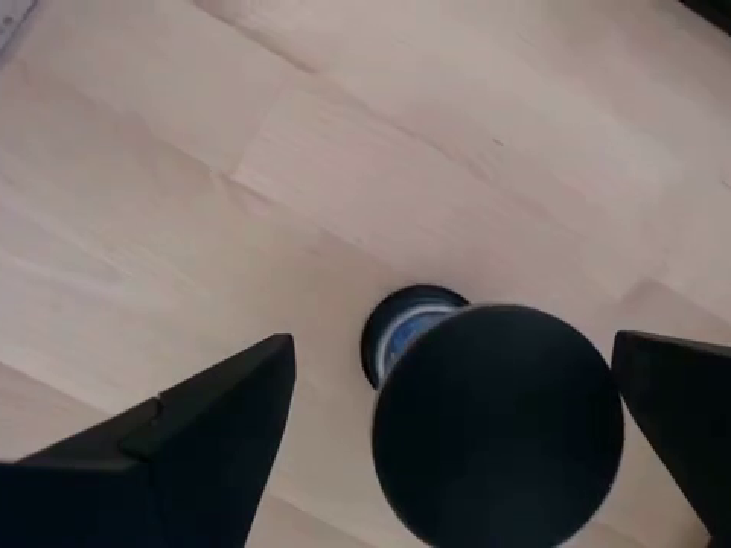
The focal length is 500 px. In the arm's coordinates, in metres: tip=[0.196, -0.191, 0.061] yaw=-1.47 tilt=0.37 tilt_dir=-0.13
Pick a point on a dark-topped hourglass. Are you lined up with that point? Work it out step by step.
Dark-topped hourglass: at (495, 419)
Spot straight below the gripper: (460, 357)
Gap right in the image ≈ 0.002 m
Gap up in the image ≈ -0.006 m
Image right, in the arm's axes = (cos(yaw), sin(yaw)) = (cos(-1.47), sin(-1.47)) = (0.101, -0.995)
Image up, in the arm's axes = (-sin(yaw), cos(yaw)) = (0.995, 0.101)
Move = gap right × image right + gap up × image up = 0.002 × (0.101, -0.995) + (-0.006) × (0.995, 0.101) = (-0.006, -0.003) m
Target = tip + move = (0.196, -0.191) + (-0.006, -0.003) = (0.190, -0.194) m
Distance to move = √((-0.006)² + (-0.003)²) = 0.007 m
Lined up (within 0.02 m)? 0.007 < 0.02, so yes
